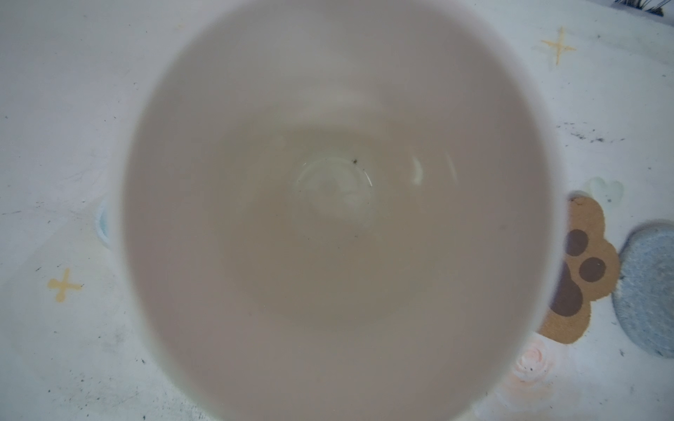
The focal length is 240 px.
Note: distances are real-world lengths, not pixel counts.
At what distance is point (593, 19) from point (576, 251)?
0.21 metres

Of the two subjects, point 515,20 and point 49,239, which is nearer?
point 49,239

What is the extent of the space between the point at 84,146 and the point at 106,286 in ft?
0.35

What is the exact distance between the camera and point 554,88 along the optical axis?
0.720 ft

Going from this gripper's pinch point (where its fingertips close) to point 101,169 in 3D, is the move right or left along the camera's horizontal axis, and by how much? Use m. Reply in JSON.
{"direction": "left", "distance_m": 0.180}

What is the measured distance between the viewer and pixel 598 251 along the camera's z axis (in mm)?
206

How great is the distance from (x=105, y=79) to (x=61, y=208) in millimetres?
103

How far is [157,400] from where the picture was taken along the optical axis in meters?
0.18

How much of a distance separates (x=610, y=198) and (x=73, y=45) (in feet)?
1.58

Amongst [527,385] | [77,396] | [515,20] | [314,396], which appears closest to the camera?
[314,396]

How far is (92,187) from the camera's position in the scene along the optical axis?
188mm

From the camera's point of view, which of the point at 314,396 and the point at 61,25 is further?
the point at 61,25

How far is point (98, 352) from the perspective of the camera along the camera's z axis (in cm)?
18.1

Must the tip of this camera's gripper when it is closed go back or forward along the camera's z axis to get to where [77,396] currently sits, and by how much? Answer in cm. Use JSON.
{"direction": "forward", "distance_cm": 8.4}

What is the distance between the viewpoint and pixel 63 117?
0.621 ft

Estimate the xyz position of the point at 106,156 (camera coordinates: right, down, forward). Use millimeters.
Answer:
(-178, -35, 190)

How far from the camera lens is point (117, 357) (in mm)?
182

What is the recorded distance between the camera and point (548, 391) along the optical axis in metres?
0.20

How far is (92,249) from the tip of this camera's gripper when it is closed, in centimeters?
20.6

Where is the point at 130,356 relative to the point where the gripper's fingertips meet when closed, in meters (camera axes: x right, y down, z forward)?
(-0.151, 0.060, 0.088)

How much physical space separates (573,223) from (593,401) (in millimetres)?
144

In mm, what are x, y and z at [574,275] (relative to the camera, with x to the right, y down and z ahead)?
(212, 59, 203)

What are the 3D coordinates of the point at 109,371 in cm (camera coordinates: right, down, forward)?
(-16.7, 12.1, 18.1)

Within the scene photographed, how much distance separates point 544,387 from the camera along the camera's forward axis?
20.2cm

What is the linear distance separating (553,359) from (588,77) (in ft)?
0.80

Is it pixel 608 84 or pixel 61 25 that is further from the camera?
pixel 608 84

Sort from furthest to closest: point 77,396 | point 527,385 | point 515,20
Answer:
point 515,20
point 527,385
point 77,396
